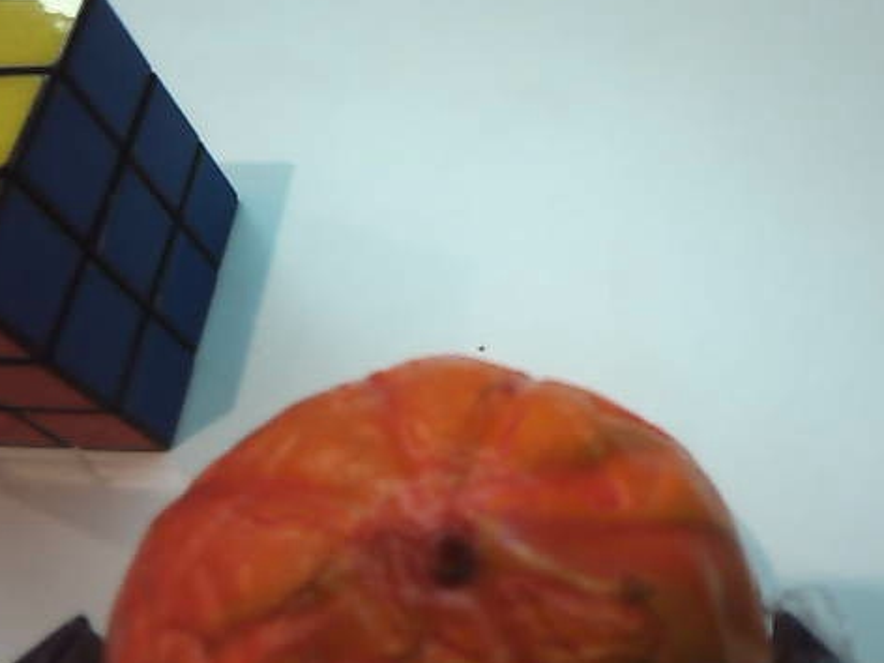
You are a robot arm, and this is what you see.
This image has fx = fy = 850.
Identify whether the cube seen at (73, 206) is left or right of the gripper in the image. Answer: Left, that's it.
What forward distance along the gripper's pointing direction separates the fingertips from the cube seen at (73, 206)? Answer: Around 5.4 cm to go.
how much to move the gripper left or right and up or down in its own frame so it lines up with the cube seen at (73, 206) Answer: It's 6.0 cm to the left and 2.6 cm up in the gripper's frame.
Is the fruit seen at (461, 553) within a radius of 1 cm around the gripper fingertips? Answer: no
